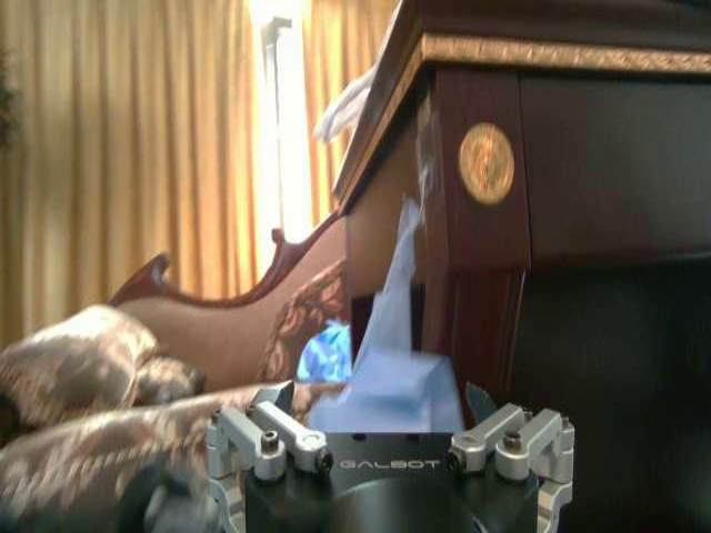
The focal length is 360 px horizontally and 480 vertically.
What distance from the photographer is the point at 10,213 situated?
217.3cm

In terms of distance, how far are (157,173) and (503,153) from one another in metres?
2.570

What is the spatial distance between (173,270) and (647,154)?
2.567 metres

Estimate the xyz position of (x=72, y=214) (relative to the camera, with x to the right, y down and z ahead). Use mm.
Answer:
(-1803, -280, 2254)

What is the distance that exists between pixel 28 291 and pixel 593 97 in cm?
296.6

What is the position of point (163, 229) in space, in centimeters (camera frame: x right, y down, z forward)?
(-128.7, -22.1, 237.0)

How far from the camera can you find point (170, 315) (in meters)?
1.731

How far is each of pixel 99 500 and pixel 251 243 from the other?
5.563 ft

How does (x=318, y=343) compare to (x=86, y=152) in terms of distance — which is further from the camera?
(x=86, y=152)

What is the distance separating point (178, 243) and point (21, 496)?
68.97 inches

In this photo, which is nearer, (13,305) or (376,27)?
(13,305)

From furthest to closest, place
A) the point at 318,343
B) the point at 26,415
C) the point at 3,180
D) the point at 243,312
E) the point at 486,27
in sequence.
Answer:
the point at 3,180 > the point at 243,312 > the point at 318,343 > the point at 26,415 > the point at 486,27

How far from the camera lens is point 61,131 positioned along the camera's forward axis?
224.8cm

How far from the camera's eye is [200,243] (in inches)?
95.13

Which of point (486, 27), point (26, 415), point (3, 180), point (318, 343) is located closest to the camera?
point (486, 27)

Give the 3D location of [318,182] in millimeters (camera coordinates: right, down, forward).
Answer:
(-295, -496, 2619)

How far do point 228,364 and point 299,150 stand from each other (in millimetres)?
1419

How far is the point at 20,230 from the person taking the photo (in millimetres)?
2187

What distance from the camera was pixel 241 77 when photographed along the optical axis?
2.503m

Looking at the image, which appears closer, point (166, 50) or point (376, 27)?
point (166, 50)

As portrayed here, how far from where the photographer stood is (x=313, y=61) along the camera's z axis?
8.760 feet

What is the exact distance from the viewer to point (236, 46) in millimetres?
2516

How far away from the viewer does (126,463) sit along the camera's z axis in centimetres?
83.4
